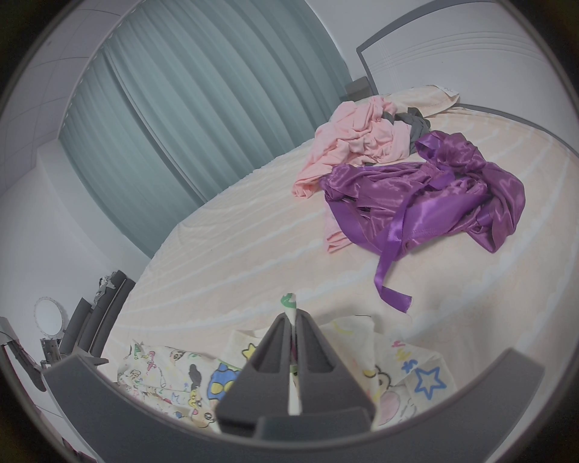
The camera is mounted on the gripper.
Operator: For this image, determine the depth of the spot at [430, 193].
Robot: 136 millimeters.
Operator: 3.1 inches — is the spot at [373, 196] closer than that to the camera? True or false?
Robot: False
